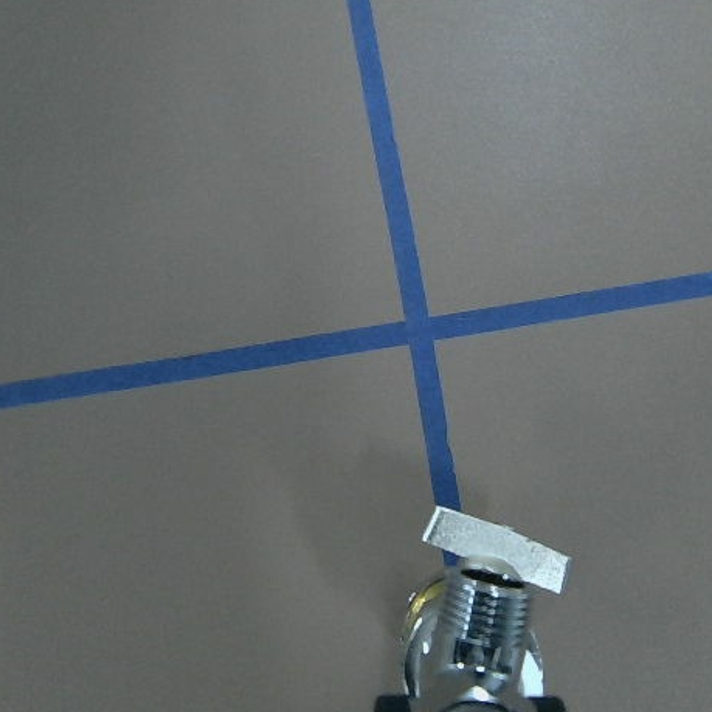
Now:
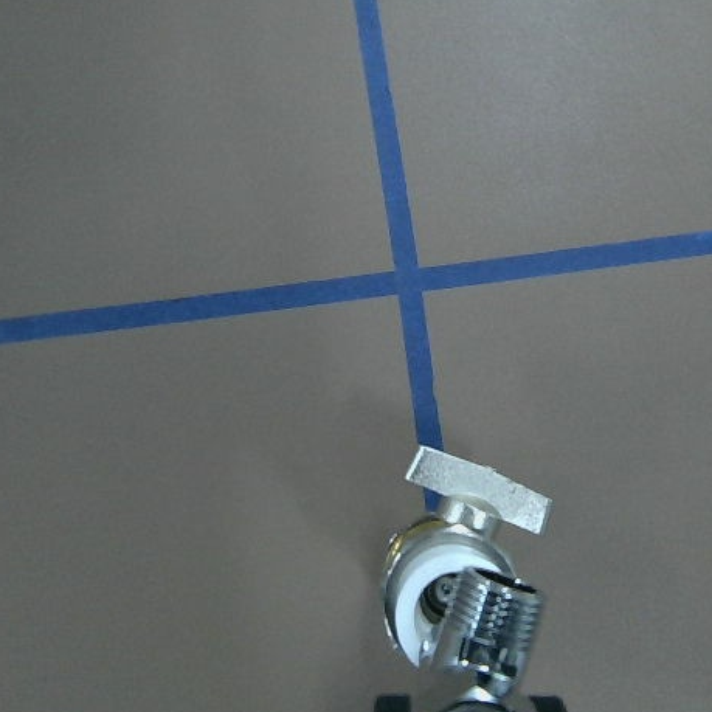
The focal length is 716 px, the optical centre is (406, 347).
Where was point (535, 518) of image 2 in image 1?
[555, 578]
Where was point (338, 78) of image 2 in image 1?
[343, 129]
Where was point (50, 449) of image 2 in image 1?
[67, 511]
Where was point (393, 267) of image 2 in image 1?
[403, 317]
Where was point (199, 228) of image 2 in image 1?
[209, 284]
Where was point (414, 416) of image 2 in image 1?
[430, 467]
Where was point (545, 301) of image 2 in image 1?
[557, 347]
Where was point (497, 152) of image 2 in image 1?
[504, 198]
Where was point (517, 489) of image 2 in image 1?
[536, 548]
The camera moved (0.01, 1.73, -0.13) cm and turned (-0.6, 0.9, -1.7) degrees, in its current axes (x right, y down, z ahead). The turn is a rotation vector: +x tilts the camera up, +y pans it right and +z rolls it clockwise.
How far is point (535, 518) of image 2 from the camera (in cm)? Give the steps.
Same point in image 1: (555, 578)
Lens distortion: small
Without the rotation = (555, 578) rotated by (0.6, -0.9, 1.7) degrees = (536, 573)
Parallax in y = 573 - 518 = 55 px
Pixels from centre = 573 - 347 = 226 px
Depth = (focal length * move down - pixels from centre * move ahead) / parallax = (716 * 1.73 - 226 * (-0.13)) / 55 = (1238.68 - (-29.38)) / 55 = 1268.06 / 55 = 23.1 cm
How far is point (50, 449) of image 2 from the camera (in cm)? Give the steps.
Same point in image 1: (67, 511)
Lens distortion: small
Without the rotation = (67, 511) rotated by (0.6, -0.9, 1.7) degrees = (49, 494)
Parallax in y = 494 - 449 = 45 px
Pixels from centre = 494 - 347 = 147 px
Depth = (focal length * move down - pixels from centre * move ahead) / parallax = (716 * 1.73 - 147 * (-0.13)) / 45 = (1238.68 - (-19.11)) / 45 = 1257.79 / 45 = 28.0 cm
